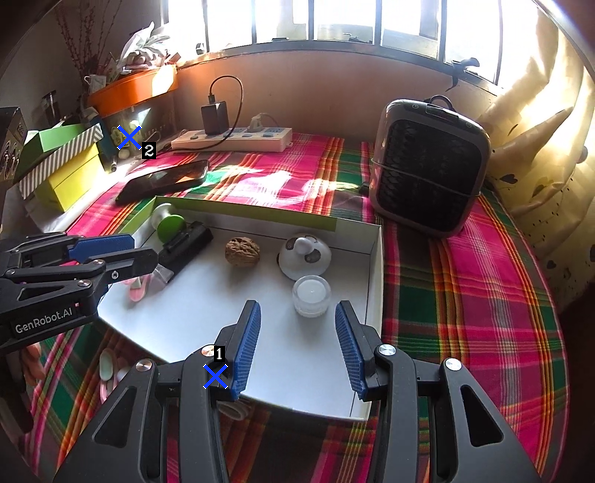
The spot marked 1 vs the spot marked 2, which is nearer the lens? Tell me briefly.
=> The spot marked 1 is nearer the lens.
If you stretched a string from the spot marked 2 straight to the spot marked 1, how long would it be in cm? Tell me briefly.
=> Just about 61.3 centimeters.
